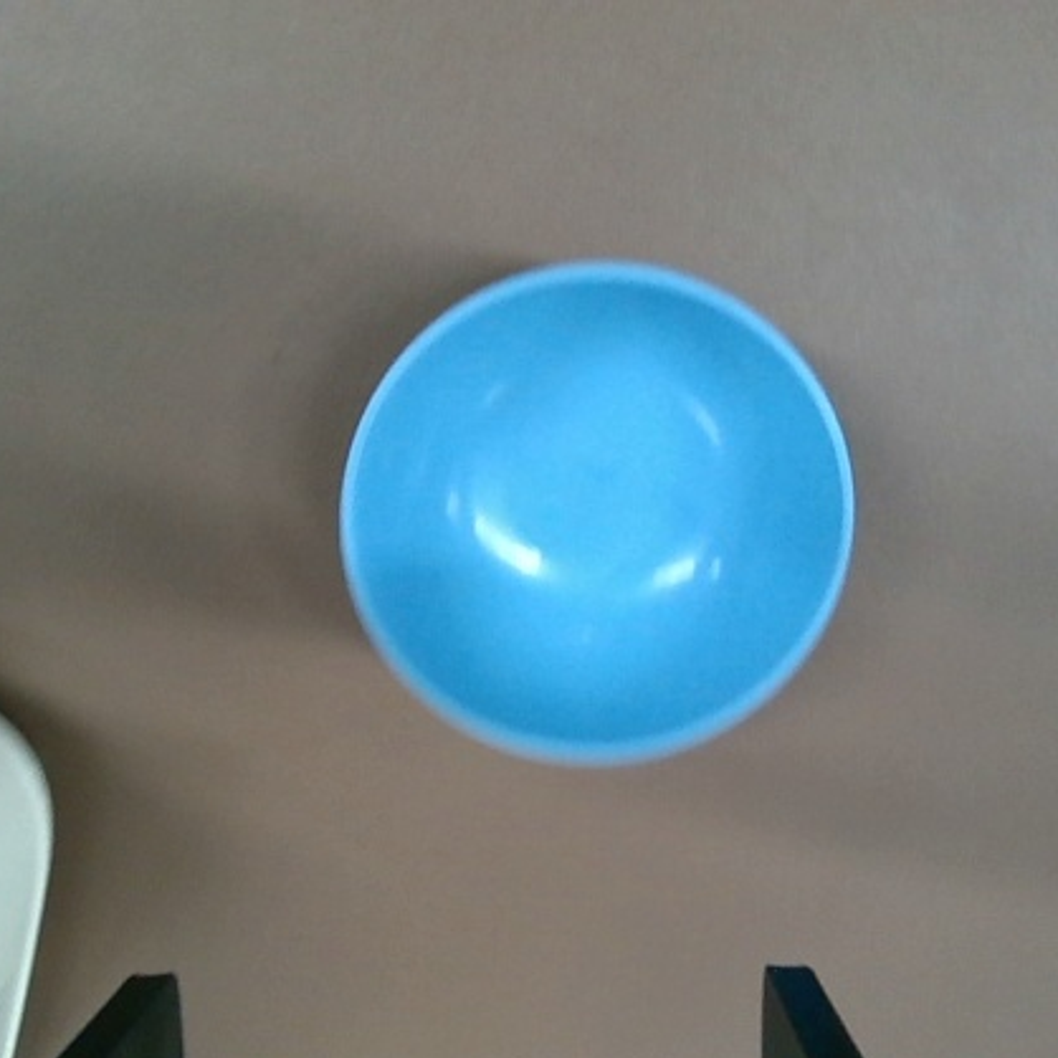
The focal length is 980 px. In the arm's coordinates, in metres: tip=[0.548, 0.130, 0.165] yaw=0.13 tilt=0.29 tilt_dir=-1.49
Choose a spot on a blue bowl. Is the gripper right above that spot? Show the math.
Blue bowl: at (596, 494)
Spot straight below the gripper: (510, 645)
Gap right in the image: about 0.027 m
Gap up in the image: about 0.040 m
Image right, in the arm's axes = (cos(yaw), sin(yaw)) = (cos(0.13), sin(0.13)) = (0.992, 0.130)
Image up, in the arm's axes = (-sin(yaw), cos(yaw)) = (-0.130, 0.992)
Move = gap right * image right + gap up * image up = 0.027 * (0.992, 0.130) + 0.040 * (-0.130, 0.992) = (0.022, 0.043) m
Goal = tip + move = (0.548, 0.130) + (0.022, 0.043) = (0.570, 0.173) m
Length of the move = sqrt(0.022^2 + 0.043^2) = 0.048 m
Lined up (within 0.02 m)? 0.048 >= 0.02, so no
